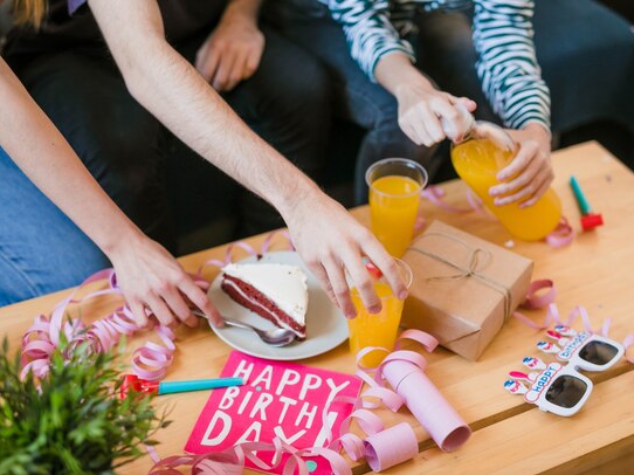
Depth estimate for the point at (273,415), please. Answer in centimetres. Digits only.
134.5
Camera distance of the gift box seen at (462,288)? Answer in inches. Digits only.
55.3
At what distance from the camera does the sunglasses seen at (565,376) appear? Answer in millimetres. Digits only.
1360
